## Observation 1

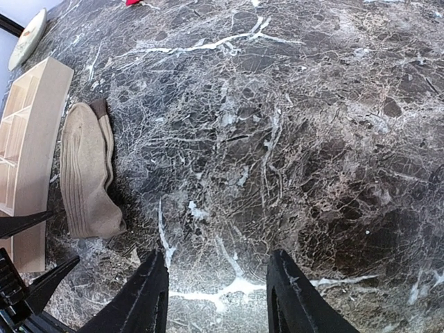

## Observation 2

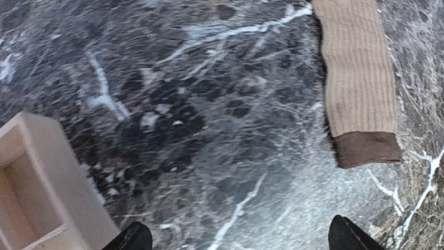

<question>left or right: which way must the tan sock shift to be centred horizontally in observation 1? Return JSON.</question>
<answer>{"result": "right"}</answer>
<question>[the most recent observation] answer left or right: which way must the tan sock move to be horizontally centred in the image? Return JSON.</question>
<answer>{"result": "left"}</answer>
